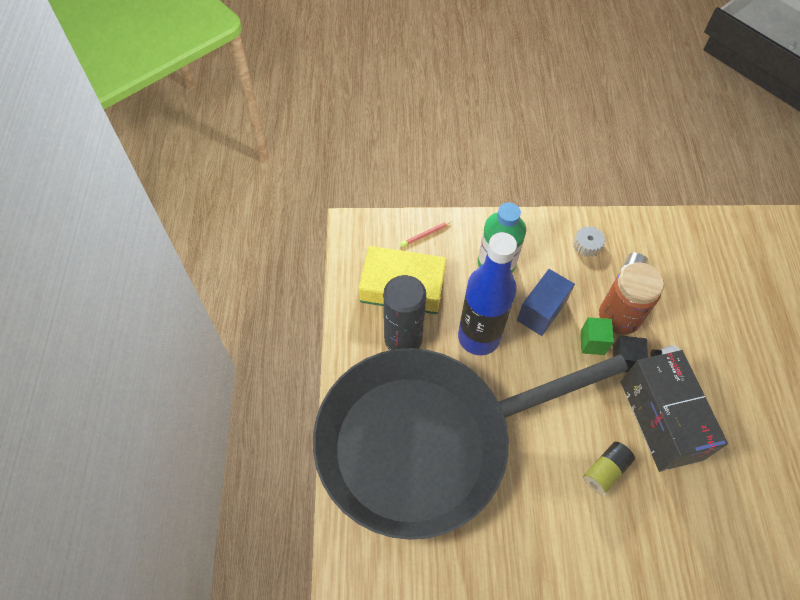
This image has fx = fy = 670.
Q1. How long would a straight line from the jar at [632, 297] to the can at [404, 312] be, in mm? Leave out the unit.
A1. 297

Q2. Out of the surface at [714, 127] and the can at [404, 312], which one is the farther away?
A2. surface at [714, 127]

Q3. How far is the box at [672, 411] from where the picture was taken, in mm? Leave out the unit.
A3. 814

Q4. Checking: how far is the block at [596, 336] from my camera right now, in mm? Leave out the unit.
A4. 898

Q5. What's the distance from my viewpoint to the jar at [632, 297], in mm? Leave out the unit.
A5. 863

